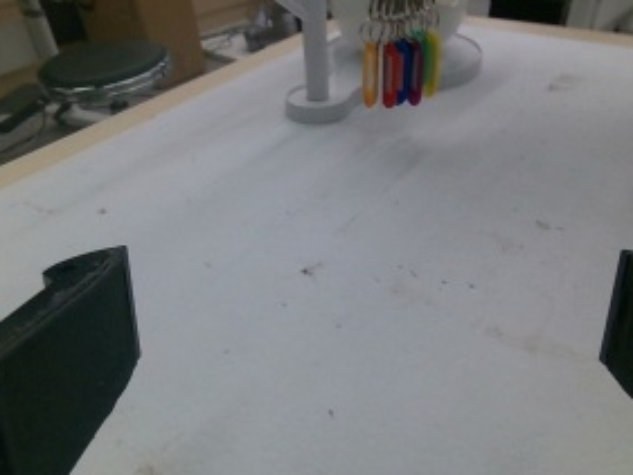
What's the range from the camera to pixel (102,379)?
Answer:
75 millimetres
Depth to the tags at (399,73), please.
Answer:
338 millimetres
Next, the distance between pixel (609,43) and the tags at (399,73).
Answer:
379 millimetres
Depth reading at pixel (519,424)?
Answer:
196 millimetres
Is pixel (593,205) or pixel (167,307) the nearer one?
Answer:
Pixel (167,307)
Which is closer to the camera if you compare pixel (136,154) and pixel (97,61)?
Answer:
Pixel (136,154)
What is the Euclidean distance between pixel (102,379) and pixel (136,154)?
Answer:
352 millimetres
